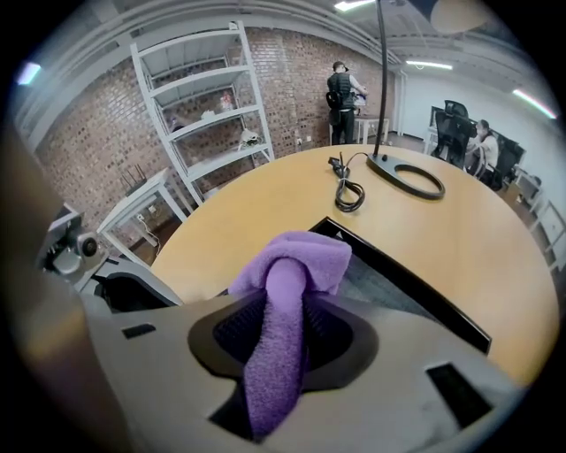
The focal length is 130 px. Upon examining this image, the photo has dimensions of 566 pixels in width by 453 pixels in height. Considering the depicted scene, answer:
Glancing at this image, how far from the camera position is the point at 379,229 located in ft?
0.515

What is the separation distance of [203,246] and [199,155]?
5.929 ft

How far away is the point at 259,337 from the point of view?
8.6cm

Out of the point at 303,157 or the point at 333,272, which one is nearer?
the point at 333,272

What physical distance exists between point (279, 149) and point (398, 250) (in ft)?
7.314

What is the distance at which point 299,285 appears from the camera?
0.298ft

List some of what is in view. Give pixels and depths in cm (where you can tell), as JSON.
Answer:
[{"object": "cloth", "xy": [295, 261], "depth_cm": 9.4}, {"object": "tray", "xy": [416, 288]}]

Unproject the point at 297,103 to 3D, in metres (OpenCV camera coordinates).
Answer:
(0.219, -1.887, 1.667)

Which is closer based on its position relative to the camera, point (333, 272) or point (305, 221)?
point (333, 272)

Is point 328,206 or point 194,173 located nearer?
point 328,206

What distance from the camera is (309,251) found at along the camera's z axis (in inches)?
3.69

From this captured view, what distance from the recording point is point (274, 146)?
1.915 metres

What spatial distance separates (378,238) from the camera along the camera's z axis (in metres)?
0.149

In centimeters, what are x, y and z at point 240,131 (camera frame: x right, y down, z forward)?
(-58.5, -123.3, 153.6)

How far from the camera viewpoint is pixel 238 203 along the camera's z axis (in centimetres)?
26.3

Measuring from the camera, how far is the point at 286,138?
6.362 ft

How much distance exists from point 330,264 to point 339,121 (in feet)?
7.800

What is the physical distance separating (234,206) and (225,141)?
5.798 feet
